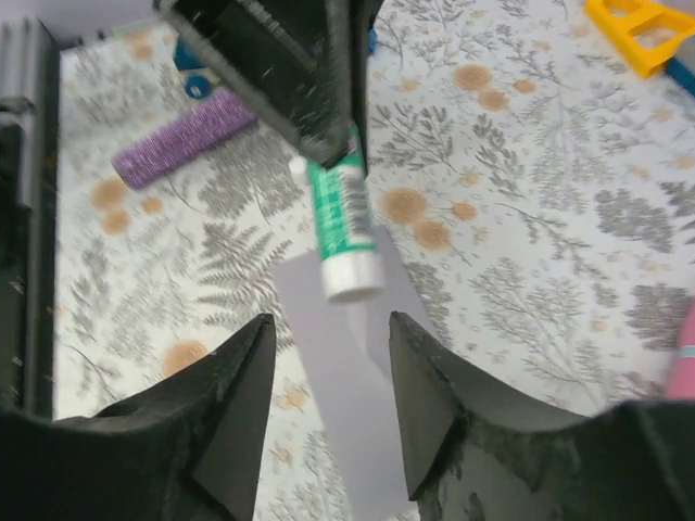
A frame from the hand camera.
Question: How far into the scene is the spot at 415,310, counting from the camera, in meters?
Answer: The depth is 0.388 meters.

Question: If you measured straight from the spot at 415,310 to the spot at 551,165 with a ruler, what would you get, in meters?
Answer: Roughly 0.198 meters.

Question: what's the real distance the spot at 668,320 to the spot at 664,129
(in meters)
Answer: 0.201 meters

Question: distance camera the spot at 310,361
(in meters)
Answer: Estimated at 0.375 meters.

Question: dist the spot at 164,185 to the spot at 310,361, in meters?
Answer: Looks like 0.247 meters.

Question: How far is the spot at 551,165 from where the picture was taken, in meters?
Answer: Looks like 0.447 meters.

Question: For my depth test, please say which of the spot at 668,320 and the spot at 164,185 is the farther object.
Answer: That's the spot at 164,185.

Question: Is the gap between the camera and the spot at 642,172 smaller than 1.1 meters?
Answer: Yes.

